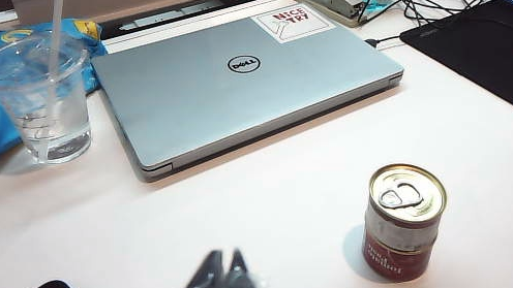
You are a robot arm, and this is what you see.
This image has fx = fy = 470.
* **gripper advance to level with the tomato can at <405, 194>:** 19.3 cm
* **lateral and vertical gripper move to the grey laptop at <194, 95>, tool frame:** Left: 8.0 cm, then down: 18.7 cm
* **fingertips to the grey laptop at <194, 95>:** 43.4 cm
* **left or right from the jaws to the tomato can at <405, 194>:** Right
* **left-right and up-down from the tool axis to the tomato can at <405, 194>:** Right: 10.4 cm, then down: 15.6 cm
